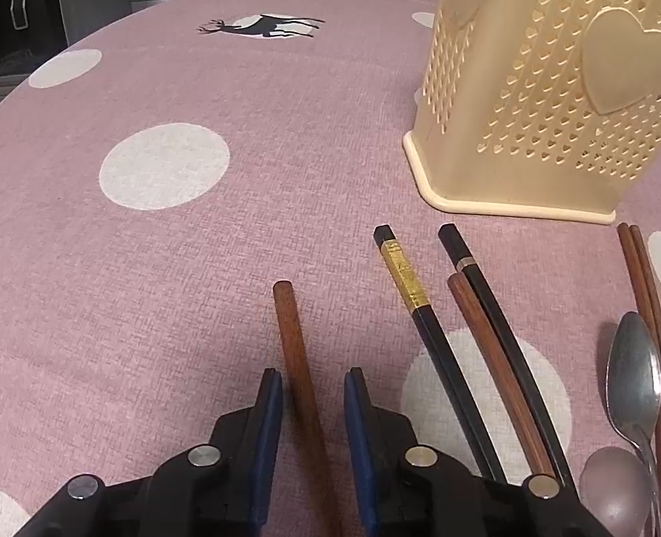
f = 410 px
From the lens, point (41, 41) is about 53.3 cm away.
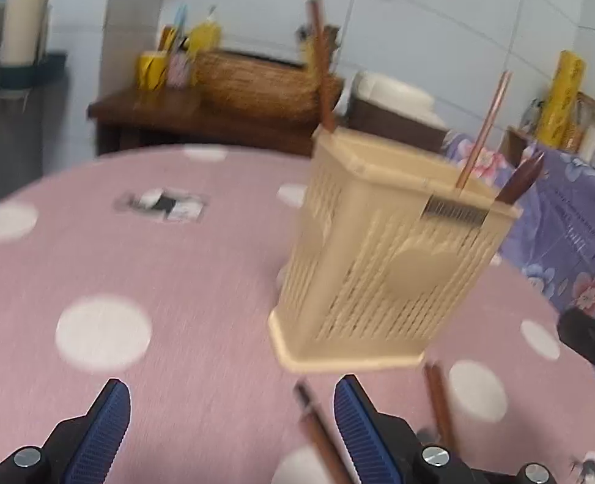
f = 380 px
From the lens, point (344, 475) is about 19.5 cm away.
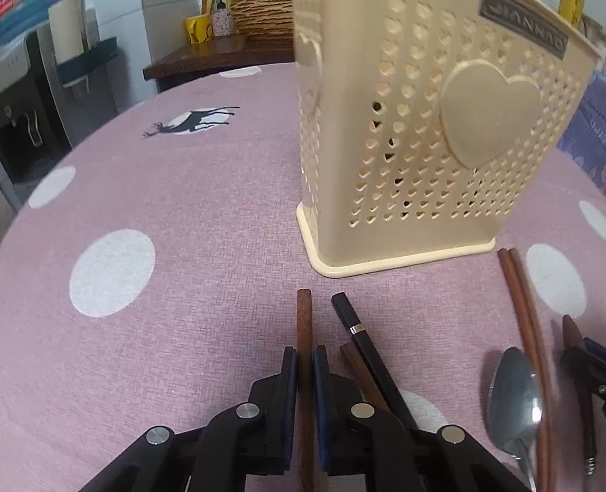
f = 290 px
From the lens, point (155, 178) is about 22.1 cm away.
